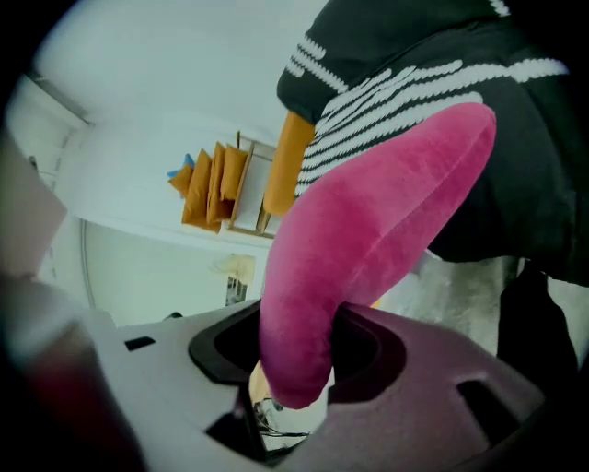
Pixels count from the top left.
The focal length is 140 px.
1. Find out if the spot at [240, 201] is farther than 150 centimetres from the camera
No
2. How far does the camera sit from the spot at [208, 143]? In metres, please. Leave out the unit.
0.916
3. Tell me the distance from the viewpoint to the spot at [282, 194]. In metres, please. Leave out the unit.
0.605
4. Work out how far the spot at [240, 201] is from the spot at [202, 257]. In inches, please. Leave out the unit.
25.2
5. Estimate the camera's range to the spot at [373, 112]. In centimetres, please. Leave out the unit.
28.4
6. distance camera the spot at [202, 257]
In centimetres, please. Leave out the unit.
113.3
